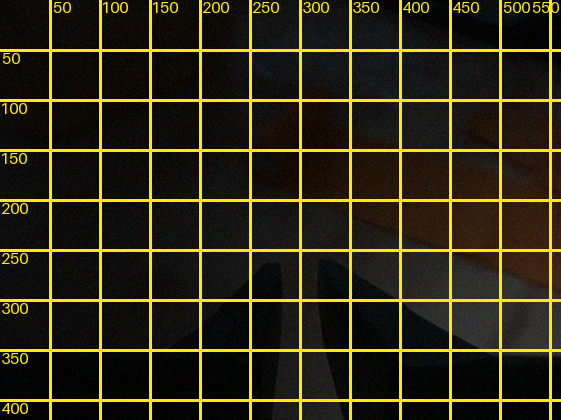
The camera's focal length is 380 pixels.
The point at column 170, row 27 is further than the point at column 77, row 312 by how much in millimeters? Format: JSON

{"estimate_mm": 114}

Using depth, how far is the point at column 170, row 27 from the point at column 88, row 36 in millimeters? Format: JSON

{"estimate_mm": 72}

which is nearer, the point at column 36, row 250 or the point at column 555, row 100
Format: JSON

{"estimate": "point at column 36, row 250"}

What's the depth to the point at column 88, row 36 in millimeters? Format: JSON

{"estimate_mm": 271}

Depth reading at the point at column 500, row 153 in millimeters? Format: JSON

{"estimate_mm": 338}

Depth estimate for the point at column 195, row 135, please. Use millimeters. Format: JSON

{"estimate_mm": 324}

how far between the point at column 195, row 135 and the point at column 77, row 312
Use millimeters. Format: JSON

{"estimate_mm": 175}

